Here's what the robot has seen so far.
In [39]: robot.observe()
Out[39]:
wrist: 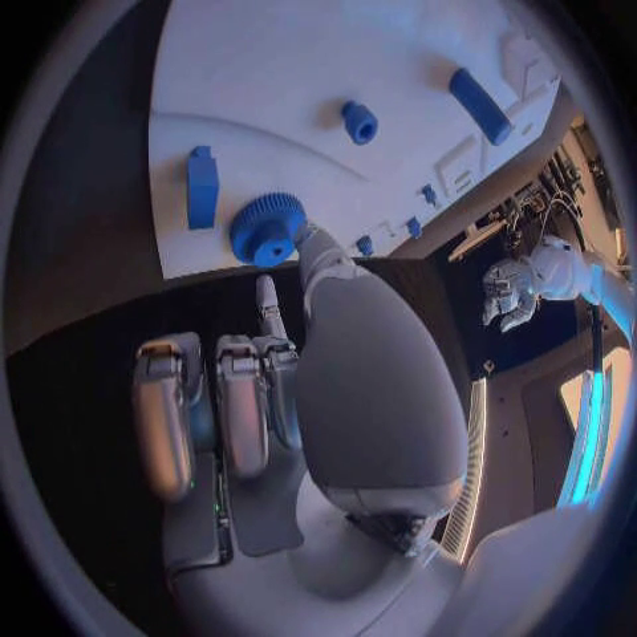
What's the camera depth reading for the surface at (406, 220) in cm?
23.9cm

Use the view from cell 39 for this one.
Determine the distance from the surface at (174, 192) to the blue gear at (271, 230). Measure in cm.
6.3cm

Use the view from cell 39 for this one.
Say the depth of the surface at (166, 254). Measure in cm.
9.6cm

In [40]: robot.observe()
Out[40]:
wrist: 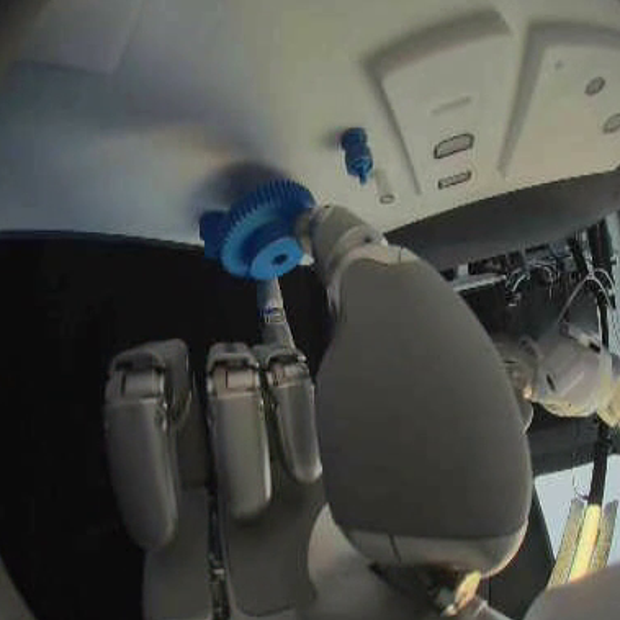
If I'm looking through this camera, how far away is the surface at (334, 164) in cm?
11.7cm

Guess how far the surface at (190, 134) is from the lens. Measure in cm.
7.6cm

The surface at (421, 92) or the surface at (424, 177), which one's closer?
the surface at (421, 92)

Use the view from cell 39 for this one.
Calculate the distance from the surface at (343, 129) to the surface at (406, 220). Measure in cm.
21.8cm

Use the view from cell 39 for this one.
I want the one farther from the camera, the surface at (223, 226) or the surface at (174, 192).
the surface at (223, 226)

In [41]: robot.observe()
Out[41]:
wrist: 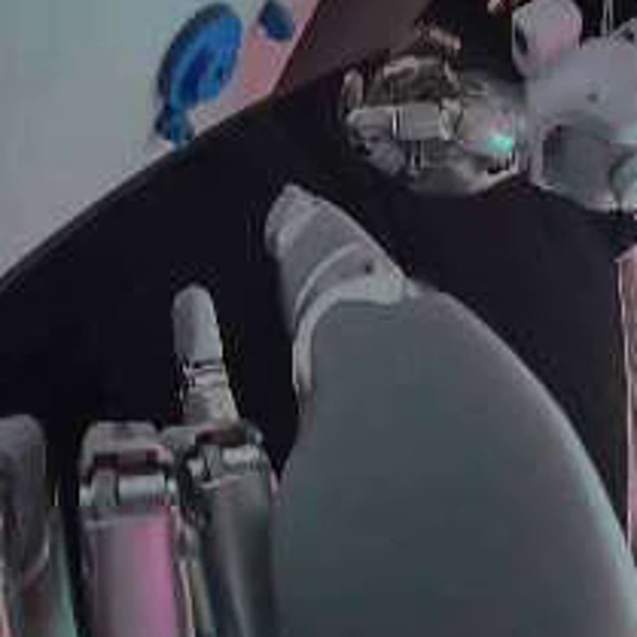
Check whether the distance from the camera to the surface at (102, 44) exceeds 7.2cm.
yes

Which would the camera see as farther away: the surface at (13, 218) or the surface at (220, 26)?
the surface at (220, 26)

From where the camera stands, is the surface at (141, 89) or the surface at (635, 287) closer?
the surface at (141, 89)

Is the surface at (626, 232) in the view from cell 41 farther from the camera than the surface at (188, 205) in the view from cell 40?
yes

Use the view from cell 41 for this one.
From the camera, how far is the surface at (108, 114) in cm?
20.2cm

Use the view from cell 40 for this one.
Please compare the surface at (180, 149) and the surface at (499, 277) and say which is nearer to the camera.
the surface at (180, 149)

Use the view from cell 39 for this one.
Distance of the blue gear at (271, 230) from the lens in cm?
11.2cm

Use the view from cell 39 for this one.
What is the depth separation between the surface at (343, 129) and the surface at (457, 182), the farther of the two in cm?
9.3cm

